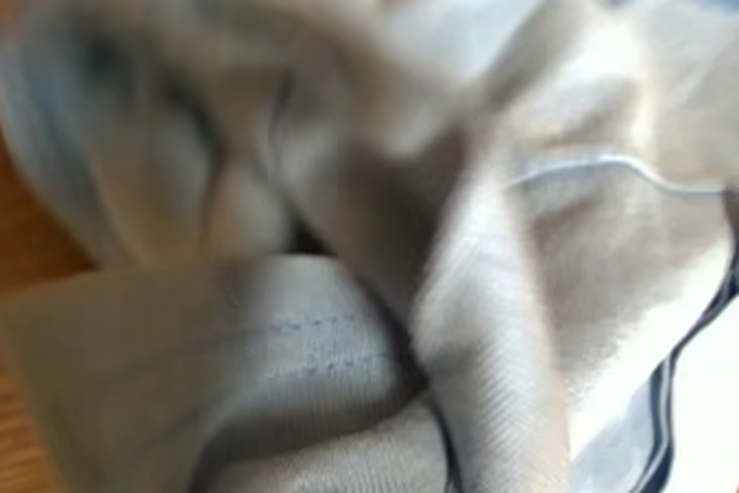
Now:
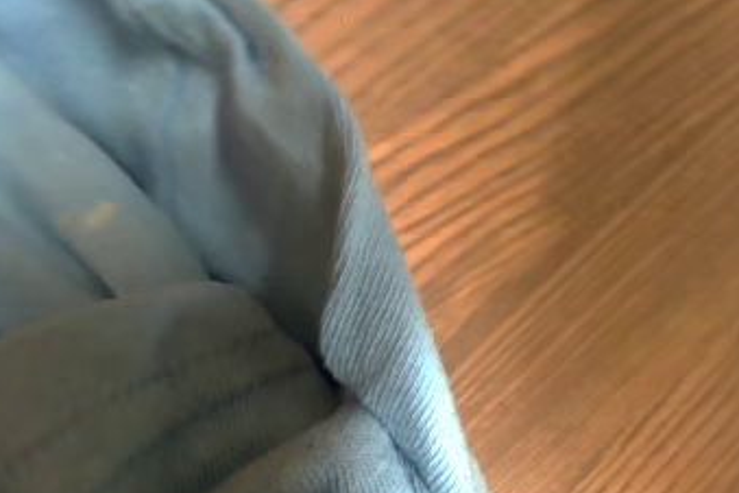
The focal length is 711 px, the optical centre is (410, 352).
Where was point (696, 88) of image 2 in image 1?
out of view
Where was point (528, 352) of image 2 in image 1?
out of view
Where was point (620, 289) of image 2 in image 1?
out of view
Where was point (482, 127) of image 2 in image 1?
out of view
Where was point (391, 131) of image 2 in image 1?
out of view
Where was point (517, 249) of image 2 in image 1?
out of view
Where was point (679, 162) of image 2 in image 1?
out of view
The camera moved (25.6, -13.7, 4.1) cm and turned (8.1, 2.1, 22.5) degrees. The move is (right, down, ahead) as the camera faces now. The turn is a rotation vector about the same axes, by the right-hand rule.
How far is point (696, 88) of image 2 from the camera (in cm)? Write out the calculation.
Match in image 1: out of view, so can't triangulate
Depth ≈ 29.9 cm
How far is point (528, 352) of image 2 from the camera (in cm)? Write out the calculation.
Match in image 1: out of view, so can't triangulate
Depth ≈ 28.9 cm
